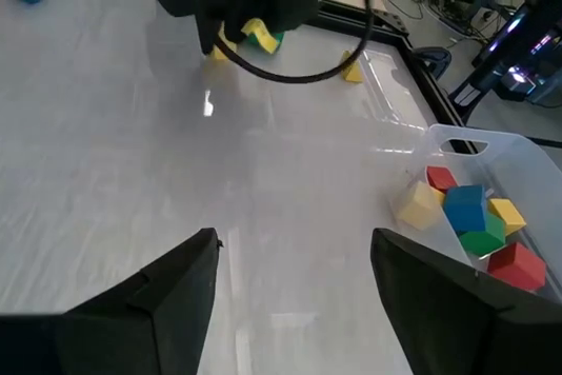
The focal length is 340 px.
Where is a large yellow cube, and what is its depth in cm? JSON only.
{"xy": [419, 210], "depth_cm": 31.8}
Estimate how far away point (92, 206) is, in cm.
26.0
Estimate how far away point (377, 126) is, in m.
0.429
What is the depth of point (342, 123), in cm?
41.4
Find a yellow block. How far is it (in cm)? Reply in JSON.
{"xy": [501, 205], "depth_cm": 34.3}
